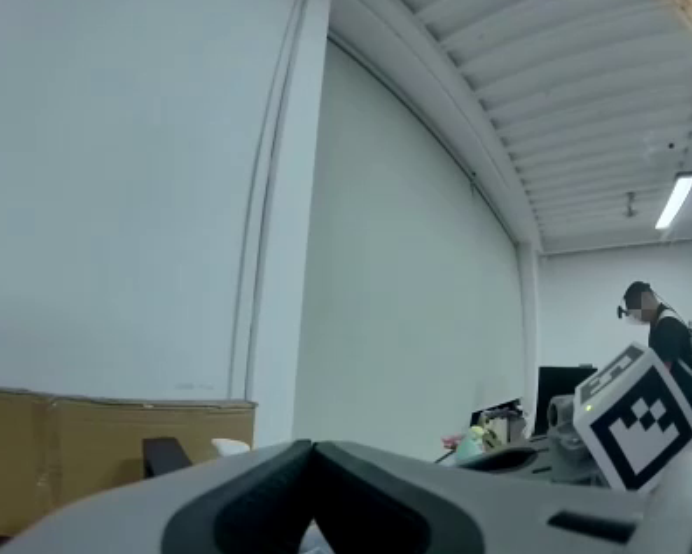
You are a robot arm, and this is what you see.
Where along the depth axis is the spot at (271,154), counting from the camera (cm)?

about 54.3 centimetres

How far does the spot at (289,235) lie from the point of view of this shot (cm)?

about 51.4 centimetres

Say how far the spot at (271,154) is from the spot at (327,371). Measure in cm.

about 62.8 centimetres

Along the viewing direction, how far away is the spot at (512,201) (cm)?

about 274.8 centimetres

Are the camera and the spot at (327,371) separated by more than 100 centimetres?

no

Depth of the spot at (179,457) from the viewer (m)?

about 0.206 metres

